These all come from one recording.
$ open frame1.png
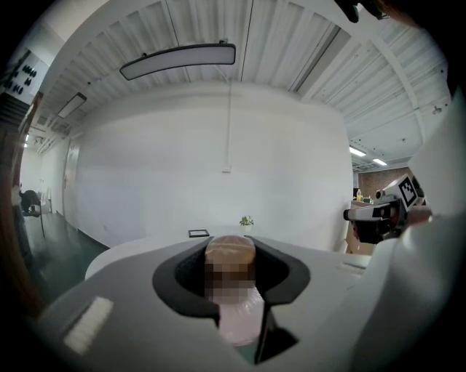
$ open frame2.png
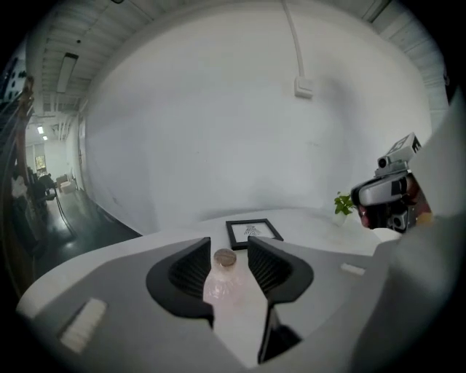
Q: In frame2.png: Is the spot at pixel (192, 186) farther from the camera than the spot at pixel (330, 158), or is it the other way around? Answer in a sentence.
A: The spot at pixel (192, 186) is more distant.
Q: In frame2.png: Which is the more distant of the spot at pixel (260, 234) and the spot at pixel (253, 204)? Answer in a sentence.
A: That's the spot at pixel (253, 204).
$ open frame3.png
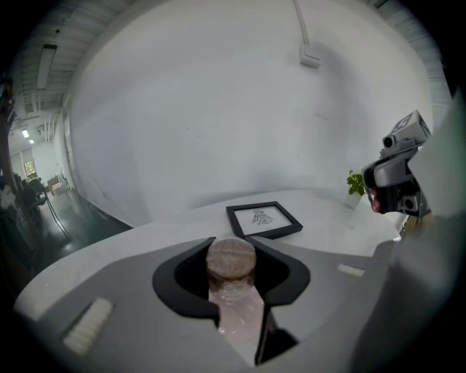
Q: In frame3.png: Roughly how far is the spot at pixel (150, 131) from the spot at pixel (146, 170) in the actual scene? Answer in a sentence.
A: They're about 9.5 inches apart.
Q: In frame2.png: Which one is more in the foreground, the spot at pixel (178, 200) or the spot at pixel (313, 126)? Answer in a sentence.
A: The spot at pixel (313, 126) is closer to the camera.
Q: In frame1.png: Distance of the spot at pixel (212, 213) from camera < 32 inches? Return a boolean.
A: false
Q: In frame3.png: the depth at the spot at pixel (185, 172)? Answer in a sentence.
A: Its depth is about 21.5 inches.
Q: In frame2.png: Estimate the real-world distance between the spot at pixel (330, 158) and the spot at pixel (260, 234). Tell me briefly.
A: Straight line: 20.5 inches.
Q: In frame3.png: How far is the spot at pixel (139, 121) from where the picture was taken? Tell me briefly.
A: Approximately 18.5 inches.
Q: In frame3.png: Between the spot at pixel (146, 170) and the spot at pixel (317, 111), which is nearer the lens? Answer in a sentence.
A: The spot at pixel (317, 111) is closest.
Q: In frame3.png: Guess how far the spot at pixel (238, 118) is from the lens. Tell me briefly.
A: Maybe 16.1 inches.
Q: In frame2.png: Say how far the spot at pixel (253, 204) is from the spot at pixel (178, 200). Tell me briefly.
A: 19.4 inches
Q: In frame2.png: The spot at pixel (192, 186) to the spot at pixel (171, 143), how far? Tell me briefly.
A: Around 11.8 inches, point to point.
